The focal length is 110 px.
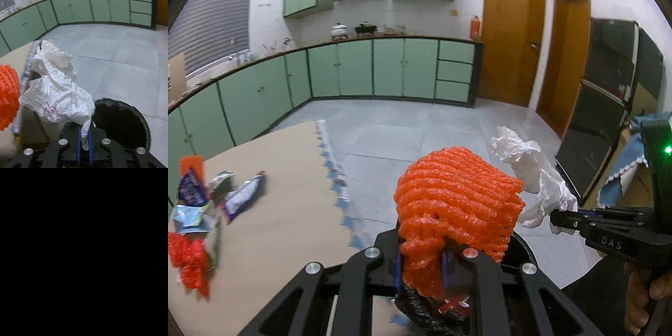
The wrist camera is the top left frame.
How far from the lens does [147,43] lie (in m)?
1.305

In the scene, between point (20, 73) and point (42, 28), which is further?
point (42, 28)

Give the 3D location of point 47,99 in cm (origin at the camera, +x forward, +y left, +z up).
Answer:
(9.8, 3.3, -1.4)

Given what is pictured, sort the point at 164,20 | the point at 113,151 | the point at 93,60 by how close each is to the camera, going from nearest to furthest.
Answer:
the point at 113,151 < the point at 93,60 < the point at 164,20

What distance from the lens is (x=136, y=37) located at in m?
1.448

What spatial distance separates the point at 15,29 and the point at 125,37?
185.3cm

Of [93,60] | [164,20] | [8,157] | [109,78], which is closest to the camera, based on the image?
[8,157]

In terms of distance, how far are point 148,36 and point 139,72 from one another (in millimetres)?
926

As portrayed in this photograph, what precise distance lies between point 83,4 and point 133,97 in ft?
6.600

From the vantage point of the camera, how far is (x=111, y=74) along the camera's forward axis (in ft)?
3.317

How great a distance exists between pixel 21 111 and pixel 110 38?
1.561 meters

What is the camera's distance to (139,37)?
1430 mm

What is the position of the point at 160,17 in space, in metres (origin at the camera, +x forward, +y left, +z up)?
(1.671, -1.599, 1.438)

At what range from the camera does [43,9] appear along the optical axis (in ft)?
6.335

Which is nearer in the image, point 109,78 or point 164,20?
point 109,78

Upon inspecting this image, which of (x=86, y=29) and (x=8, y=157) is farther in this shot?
(x=86, y=29)

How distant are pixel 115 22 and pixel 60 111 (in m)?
2.213

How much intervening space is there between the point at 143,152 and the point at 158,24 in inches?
107.35

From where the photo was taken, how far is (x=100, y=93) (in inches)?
35.02

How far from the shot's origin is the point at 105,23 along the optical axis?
6.460 ft

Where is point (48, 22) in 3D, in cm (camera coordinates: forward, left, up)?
(218.3, 79.9, 138.7)

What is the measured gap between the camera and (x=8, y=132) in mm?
215

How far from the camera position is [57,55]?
0.387ft
